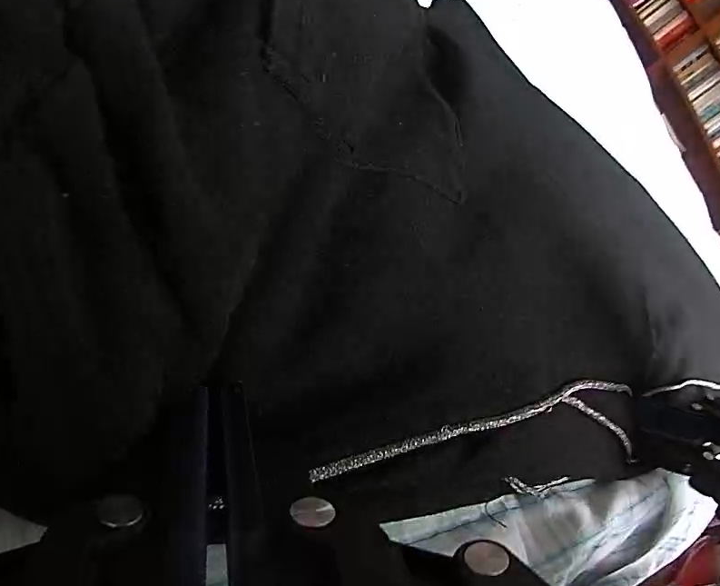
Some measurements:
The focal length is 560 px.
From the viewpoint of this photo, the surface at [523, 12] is 22 in away.
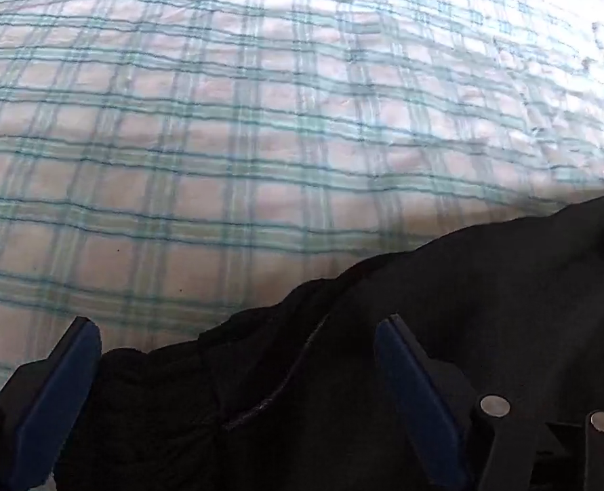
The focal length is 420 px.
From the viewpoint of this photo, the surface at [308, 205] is 7 in away.
